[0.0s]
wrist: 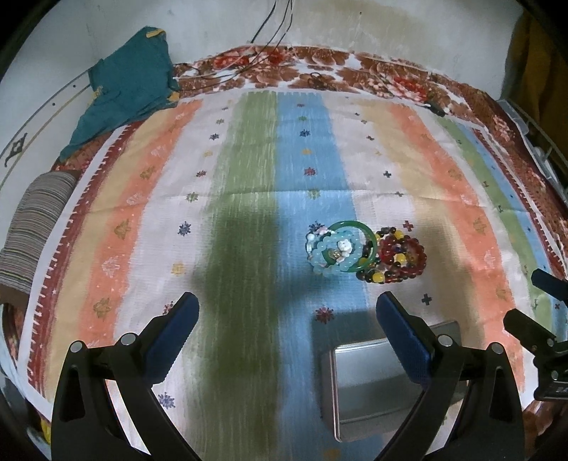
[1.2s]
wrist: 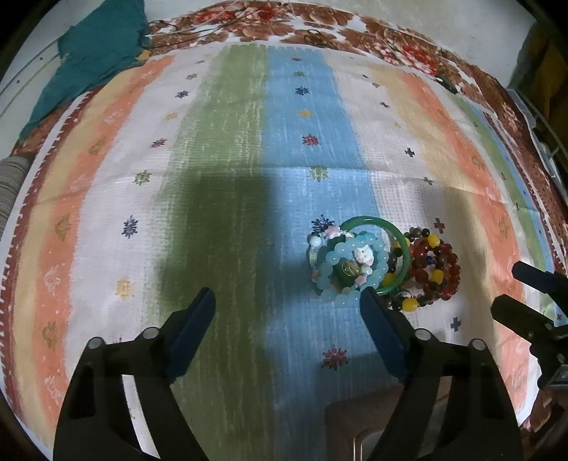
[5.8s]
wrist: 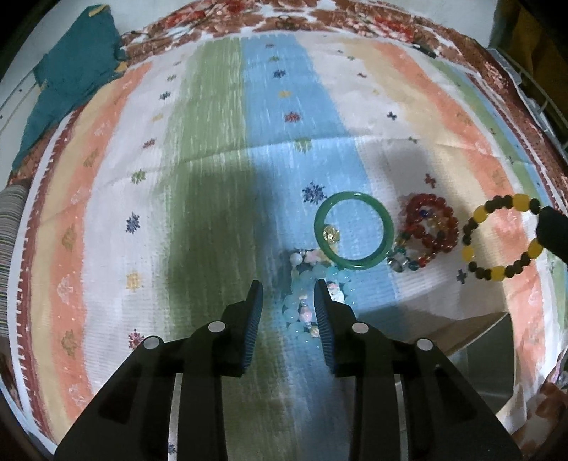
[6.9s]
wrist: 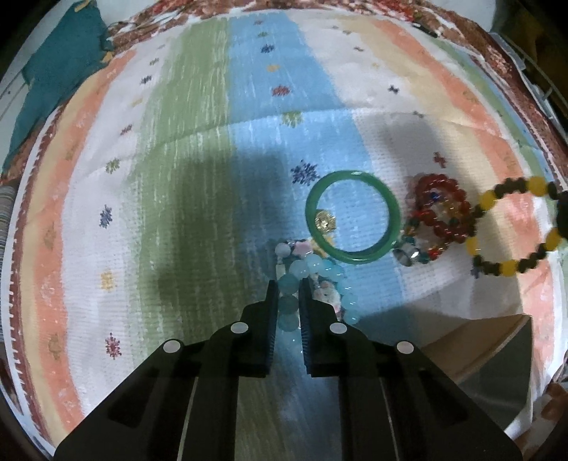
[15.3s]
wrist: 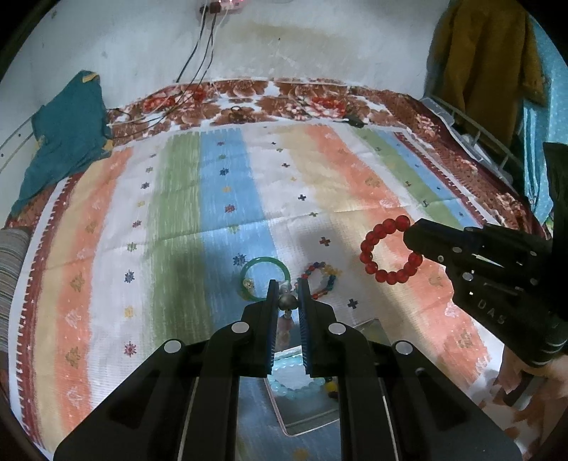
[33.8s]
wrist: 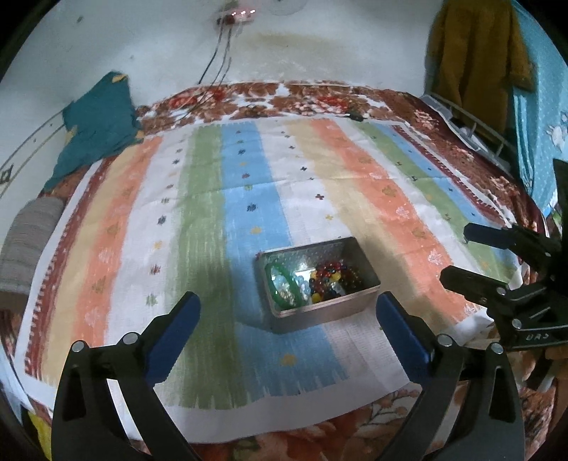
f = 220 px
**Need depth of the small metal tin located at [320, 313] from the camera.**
9.8 inches

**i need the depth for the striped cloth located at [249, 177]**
19.4 inches

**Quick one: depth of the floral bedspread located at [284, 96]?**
33.4 inches

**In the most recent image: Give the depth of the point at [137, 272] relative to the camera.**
12.1 inches

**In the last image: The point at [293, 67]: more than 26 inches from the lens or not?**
Yes

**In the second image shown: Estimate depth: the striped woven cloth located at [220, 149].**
8.8 inches

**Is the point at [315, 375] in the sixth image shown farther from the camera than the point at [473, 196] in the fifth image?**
No

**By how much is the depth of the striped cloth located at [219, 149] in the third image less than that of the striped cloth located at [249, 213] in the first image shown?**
3.4 inches

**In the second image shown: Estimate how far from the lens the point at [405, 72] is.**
15.5 inches

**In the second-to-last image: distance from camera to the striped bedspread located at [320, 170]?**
19.6 inches

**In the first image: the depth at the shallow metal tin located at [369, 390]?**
7.3 inches

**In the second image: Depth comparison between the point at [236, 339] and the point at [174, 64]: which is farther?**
The point at [174, 64]

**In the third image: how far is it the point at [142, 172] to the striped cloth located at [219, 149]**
3.9 inches

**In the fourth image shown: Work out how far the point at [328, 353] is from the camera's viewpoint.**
2.7 inches

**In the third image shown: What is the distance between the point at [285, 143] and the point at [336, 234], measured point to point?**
4.4 inches

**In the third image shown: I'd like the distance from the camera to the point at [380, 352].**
2.5 inches

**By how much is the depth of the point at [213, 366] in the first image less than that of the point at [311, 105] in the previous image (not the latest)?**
21.5 inches

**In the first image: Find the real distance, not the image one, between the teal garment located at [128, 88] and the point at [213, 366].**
33.0 inches

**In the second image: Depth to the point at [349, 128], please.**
10.2 inches

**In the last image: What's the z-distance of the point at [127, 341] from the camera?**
2.4 inches

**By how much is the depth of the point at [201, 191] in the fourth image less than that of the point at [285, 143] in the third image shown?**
2.4 inches

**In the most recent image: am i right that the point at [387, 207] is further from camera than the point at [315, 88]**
No

